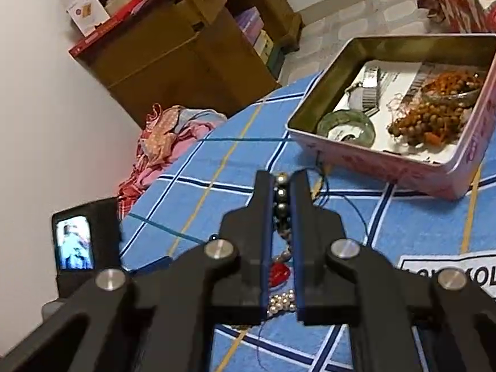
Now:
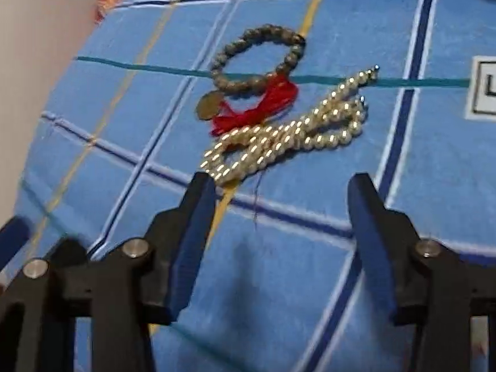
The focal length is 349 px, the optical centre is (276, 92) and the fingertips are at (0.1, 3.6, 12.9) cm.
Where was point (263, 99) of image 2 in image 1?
[268, 276]
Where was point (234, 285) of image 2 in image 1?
out of view
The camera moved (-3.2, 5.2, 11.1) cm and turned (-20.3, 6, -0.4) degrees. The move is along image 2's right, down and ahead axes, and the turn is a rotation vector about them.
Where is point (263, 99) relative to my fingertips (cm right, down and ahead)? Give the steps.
Same point in image 1: (268, 276)
Lens distortion: too large to triangulate
Depth by eye ≈ 20.1 cm
Right of the camera = (x - centre x) × depth / focal length = (263 - 276) × 20.1 / 349 = -0.7 cm
Down from the camera = (y - centre y) × depth / focal length = (99 - 92) × 20.1 / 349 = 0.4 cm
From the fingertips = (right, down, depth) - fingertips = (-0.7, 0.4, 20.1) - (0.1, 3.6, 12.9) = (-0.8, -3.2, 7.2) cm
If I closed now, would that point be between the fingertips? no
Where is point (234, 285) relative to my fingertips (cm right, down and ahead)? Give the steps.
Same point in image 1: out of view, so can't triangulate
Depth by eye ≈ 14.8 cm
Right of the camera ≈ -2.0 cm
Down from the camera ≈ 9.2 cm
From the fingertips = (right, down, depth) - fingertips = (-2.0, 9.2, 14.8) - (0.1, 3.6, 12.9) = (-2.1, 5.6, 1.9) cm
If I closed now, would that point be between the fingertips? no
